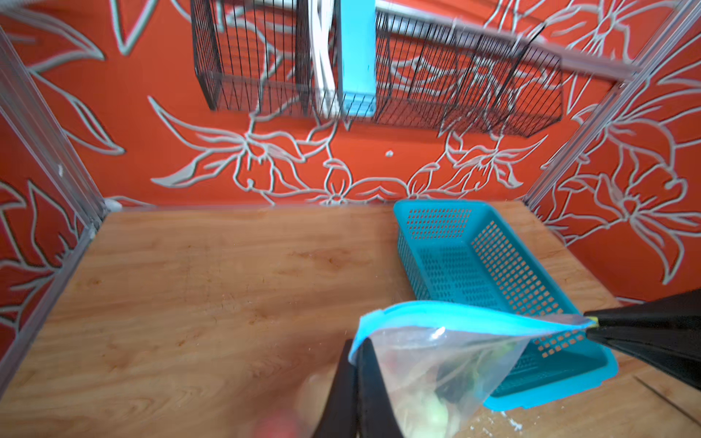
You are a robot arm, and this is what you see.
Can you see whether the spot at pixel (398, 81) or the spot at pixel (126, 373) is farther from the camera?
The spot at pixel (398, 81).
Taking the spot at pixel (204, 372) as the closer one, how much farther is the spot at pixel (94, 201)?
Approximately 5.5 in.
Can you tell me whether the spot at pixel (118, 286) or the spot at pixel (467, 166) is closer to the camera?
The spot at pixel (118, 286).
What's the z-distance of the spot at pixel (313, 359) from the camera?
Approximately 15.2 in.
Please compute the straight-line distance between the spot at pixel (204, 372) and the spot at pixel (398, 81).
Approximately 22.2 in.
